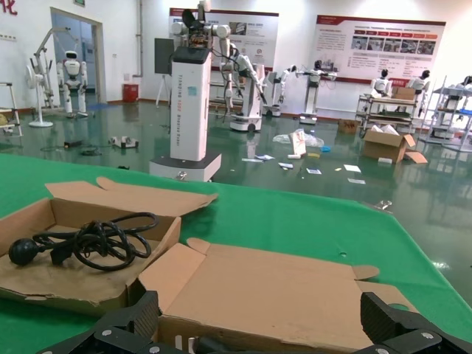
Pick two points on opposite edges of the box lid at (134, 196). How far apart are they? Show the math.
True span ~ 31.5 cm
Endpoints: (47, 183), (203, 207)
Span in pixels = sqrt((203 - 47)**2 + (207 - 183)**2) = 158 px
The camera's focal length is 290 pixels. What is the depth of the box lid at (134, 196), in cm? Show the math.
Distance = focal length * true span / span in pixels = 290 * 31.5 / 158 = 57.8 cm
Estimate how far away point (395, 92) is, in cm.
570.9
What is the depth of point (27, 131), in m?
4.301
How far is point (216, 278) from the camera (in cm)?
38.6
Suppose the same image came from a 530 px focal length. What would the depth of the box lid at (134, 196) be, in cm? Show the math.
Distance = focal length * true span / span in pixels = 530 * 31.5 / 158 = 105.7 cm
